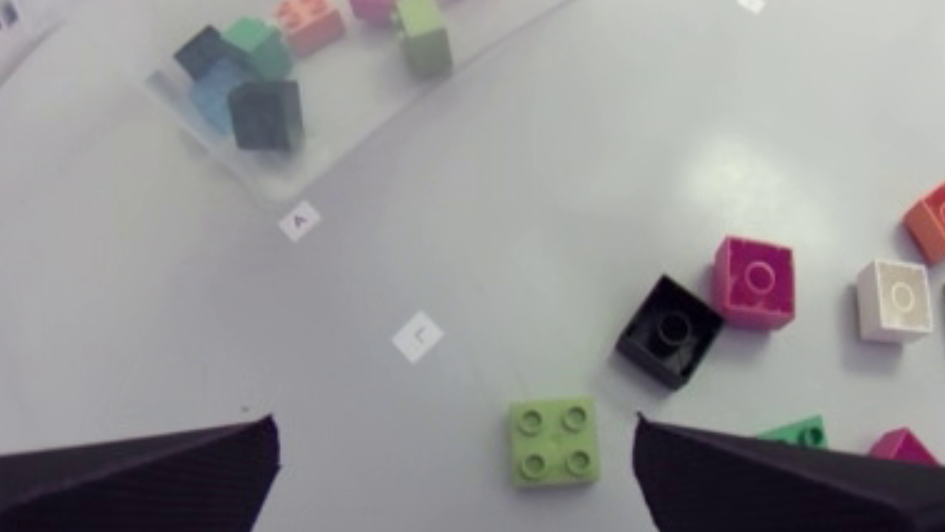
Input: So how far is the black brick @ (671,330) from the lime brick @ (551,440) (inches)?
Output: About 2.5 inches.
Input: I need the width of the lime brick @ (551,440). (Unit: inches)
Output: About 1.2 inches.
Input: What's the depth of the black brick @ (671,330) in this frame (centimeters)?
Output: About 21.0 centimeters.
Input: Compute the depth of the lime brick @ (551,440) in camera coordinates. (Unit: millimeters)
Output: About 197 millimeters.
